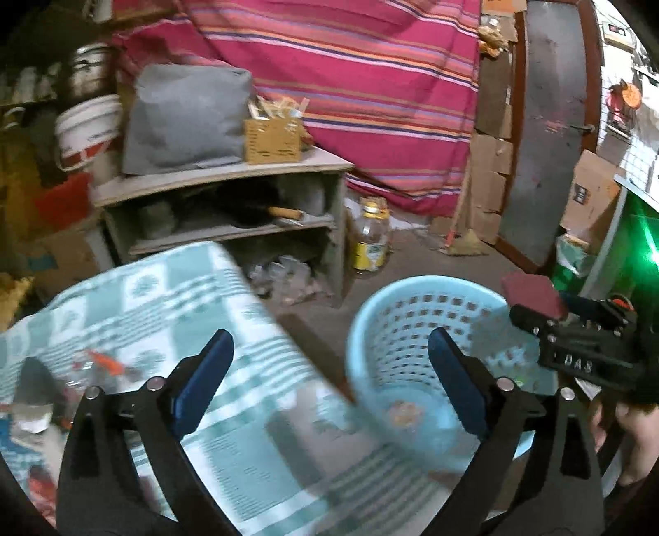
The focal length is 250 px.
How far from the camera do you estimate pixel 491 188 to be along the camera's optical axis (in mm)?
1345

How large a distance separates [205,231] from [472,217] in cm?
149.7

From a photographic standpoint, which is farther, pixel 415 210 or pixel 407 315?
pixel 415 210

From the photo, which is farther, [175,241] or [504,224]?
[504,224]

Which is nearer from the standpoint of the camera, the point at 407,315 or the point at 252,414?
the point at 252,414

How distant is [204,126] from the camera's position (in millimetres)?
584

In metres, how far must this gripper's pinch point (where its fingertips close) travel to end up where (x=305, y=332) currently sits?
0.801

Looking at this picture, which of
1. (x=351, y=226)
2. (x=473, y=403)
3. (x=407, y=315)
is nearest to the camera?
(x=473, y=403)

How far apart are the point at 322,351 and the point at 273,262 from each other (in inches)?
14.44

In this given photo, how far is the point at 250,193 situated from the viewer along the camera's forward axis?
2.702 feet

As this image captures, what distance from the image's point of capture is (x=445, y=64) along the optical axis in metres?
0.909

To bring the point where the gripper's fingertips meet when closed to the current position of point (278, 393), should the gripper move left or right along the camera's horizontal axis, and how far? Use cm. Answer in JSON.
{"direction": "left", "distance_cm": 4.5}

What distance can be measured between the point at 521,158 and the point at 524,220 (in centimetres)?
38.5

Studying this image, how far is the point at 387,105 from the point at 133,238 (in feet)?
3.773

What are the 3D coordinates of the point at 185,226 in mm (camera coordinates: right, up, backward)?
(-492, 125, -771)

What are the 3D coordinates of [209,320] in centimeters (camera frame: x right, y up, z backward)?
(-14.0, -6.8, -27.0)

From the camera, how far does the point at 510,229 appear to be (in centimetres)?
132.0

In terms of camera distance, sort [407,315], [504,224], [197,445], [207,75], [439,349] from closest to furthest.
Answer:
[439,349]
[197,445]
[407,315]
[207,75]
[504,224]

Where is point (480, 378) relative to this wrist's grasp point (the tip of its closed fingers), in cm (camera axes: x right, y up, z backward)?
(5.2, -0.4, 6.2)

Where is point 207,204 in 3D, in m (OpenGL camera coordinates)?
(-0.462, 0.223, -0.874)

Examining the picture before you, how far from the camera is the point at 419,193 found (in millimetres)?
1304

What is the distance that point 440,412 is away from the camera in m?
0.368

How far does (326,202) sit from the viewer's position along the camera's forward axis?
80.8cm

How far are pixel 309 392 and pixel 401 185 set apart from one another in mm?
1220

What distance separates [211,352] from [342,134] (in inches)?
42.08

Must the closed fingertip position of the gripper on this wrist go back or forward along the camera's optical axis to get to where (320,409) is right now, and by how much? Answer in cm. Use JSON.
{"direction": "forward", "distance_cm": 6.0}

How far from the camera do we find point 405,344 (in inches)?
14.49
